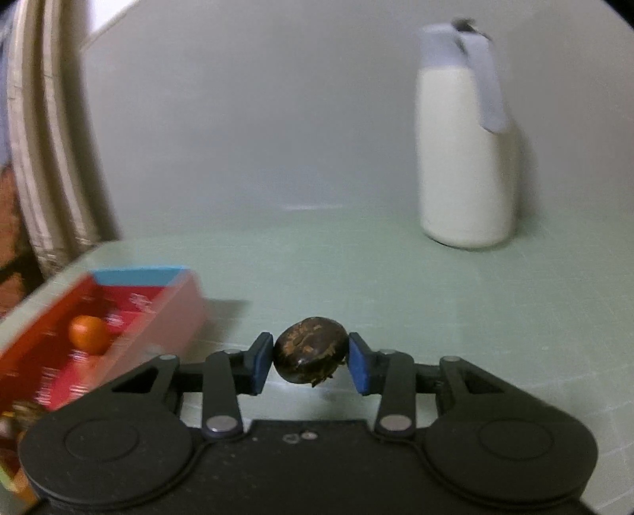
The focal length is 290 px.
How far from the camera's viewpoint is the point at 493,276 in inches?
10.39

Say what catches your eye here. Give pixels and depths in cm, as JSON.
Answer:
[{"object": "dark brown fruit", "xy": [310, 348], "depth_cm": 11.7}, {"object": "table", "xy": [396, 285], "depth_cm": 28.4}, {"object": "box", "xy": [166, 301], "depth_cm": 21.3}]

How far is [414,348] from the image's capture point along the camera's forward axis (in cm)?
20.5

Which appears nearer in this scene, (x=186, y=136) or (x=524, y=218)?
(x=524, y=218)

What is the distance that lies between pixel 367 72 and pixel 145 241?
0.522 metres

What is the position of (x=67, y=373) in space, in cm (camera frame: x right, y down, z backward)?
(-24.9, 10.6, -21.0)

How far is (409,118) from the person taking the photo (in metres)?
0.381

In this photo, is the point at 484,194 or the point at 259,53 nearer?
the point at 484,194

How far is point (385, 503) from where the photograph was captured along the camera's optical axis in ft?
0.116

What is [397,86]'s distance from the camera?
0.362m

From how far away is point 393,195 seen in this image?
444mm

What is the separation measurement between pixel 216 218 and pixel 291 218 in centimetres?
16.2

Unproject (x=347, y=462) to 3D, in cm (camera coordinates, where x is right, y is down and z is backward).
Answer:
(0.7, 3.6, -4.6)

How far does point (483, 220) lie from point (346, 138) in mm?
242

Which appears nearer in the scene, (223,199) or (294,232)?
(294,232)

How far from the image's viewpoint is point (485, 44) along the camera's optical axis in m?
0.180

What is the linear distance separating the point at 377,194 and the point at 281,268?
0.687 ft

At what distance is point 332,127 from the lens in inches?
16.60
